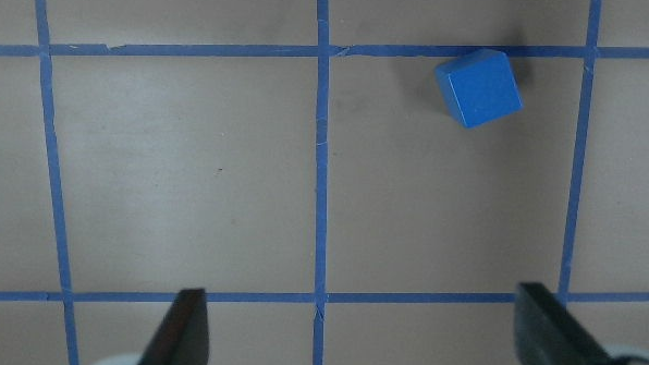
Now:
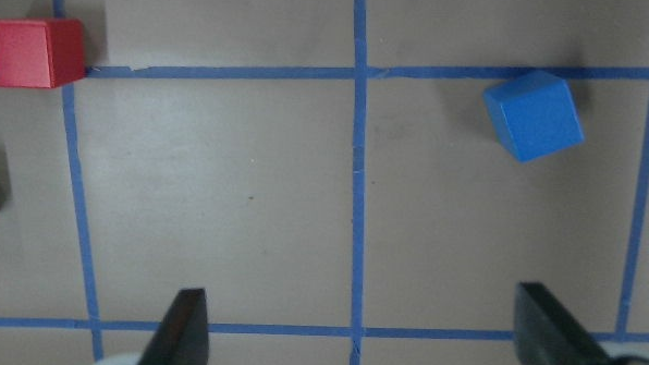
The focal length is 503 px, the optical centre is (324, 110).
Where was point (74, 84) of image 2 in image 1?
[52, 61]
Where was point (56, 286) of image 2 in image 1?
[30, 259]
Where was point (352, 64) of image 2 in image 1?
[315, 43]
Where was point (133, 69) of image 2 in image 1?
[109, 46]
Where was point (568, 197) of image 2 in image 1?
[513, 166]
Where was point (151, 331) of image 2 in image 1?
[124, 302]
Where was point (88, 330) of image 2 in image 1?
[60, 302]
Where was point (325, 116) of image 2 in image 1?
[290, 91]
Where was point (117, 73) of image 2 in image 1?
[93, 51]
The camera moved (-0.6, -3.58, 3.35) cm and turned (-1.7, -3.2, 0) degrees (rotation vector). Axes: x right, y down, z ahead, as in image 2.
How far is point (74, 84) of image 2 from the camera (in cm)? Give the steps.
In image 1: (52, 61)
Lens distortion: small
With the camera's turn undone = (52, 61) rotated by (1.7, 3.2, 0) degrees = (86, 47)
Shift in y = 47 - 84 = -37 px
Pixels from centre = 47 - 110 = -63 px
Depth = (focal length * move down - pixels from centre * move ahead) / shift = (503 * (-3.58) - (-63) * 3.35) / (-37) = (-1800.74 - (-211.05)) / (-37) = -1589.69 / (-37) = 43.0 cm
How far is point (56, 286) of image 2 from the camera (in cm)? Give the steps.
In image 1: (30, 259)
Lens distortion: small
With the camera's turn undone = (30, 259) rotated by (1.7, 3.2, 0) degrees = (69, 239)
Shift in y = 239 - 286 = -47 px
Pixels from centre = 239 - 110 = 129 px
Depth = (focal length * move down - pixels from centre * move ahead) / shift = (503 * (-3.58) - 129 * 3.35) / (-47) = (-1800.74 - 432.15) / (-47) = -2232.89 / (-47) = 47.5 cm
